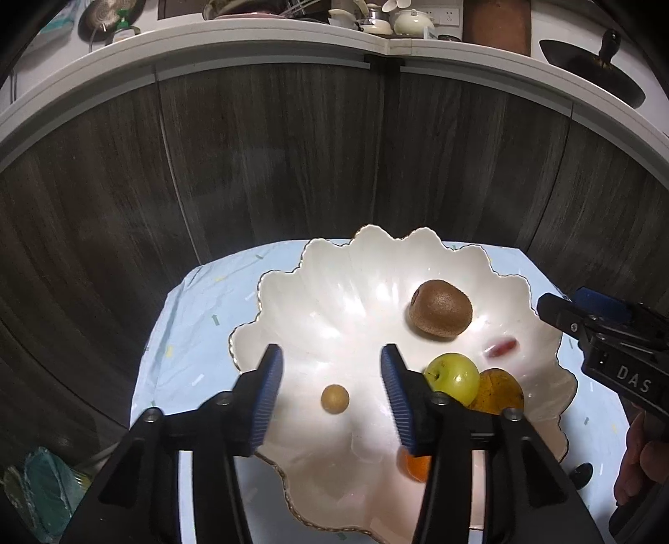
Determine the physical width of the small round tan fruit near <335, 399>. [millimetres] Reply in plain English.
To fit around the small round tan fruit near <335, 399>, the fingers should spread 22 millimetres.
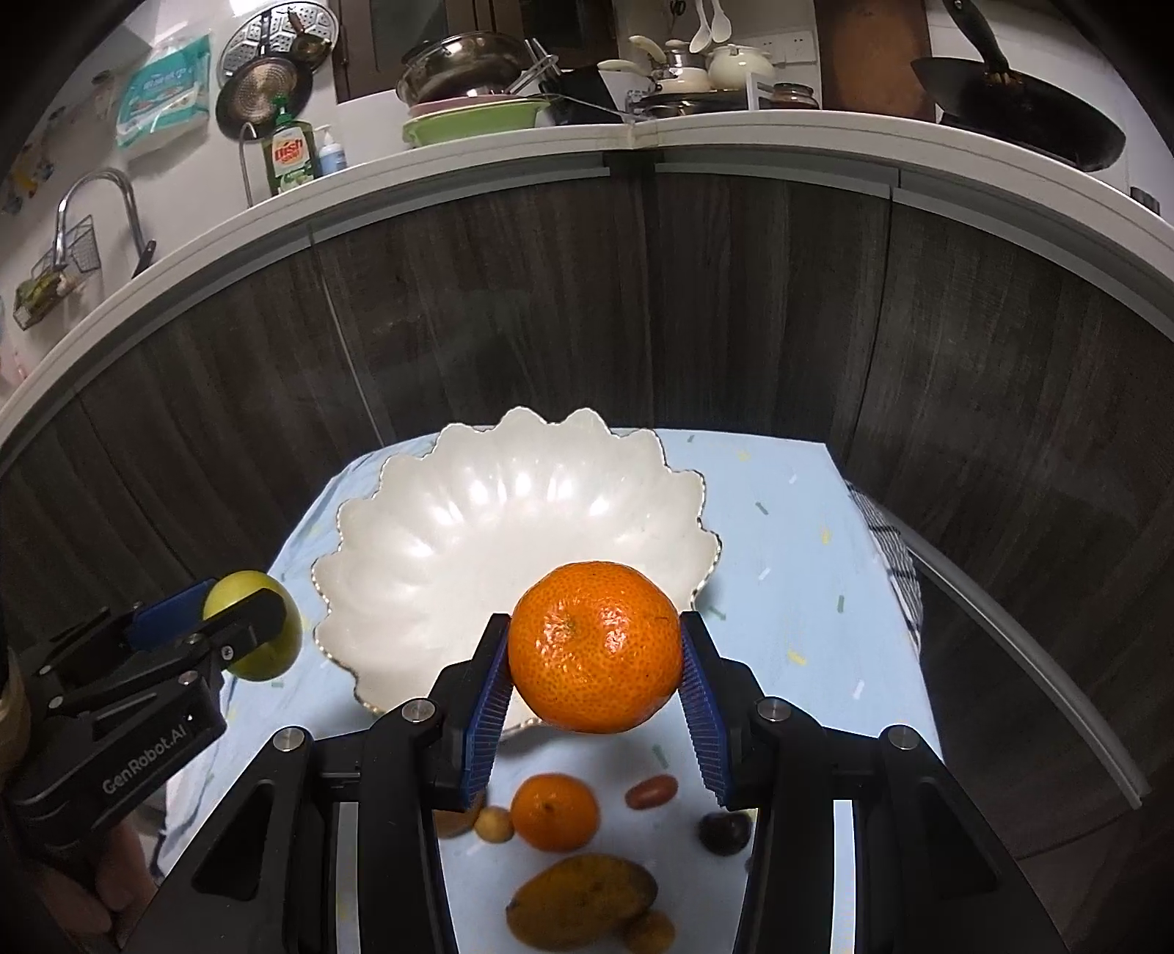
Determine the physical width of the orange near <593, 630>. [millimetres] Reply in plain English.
To fit around the orange near <593, 630>, the fingers should spread 41 millimetres.
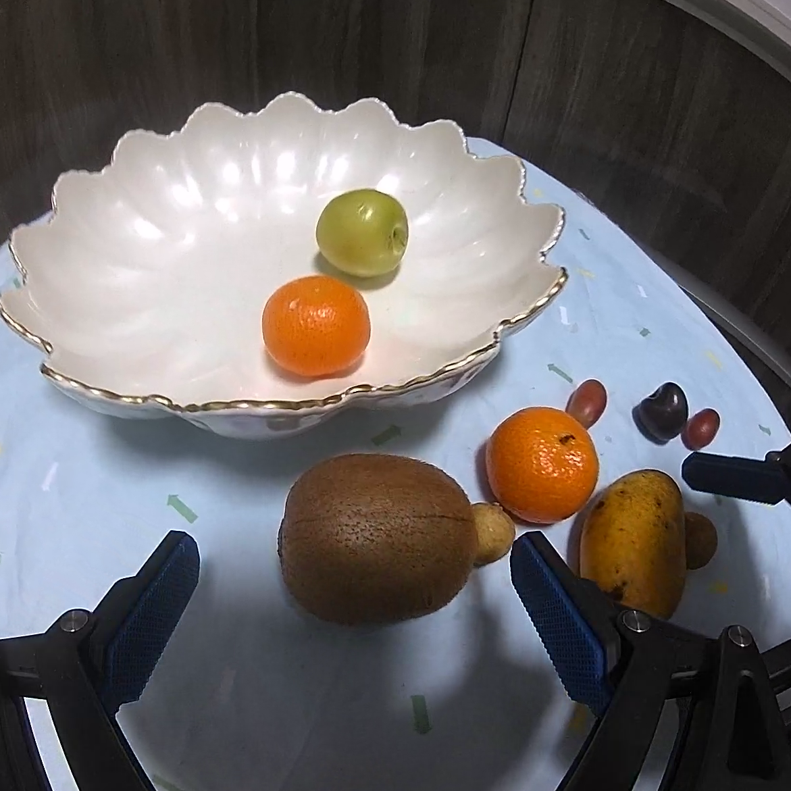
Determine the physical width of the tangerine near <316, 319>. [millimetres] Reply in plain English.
To fit around the tangerine near <316, 319>, the fingers should spread 43 millimetres.
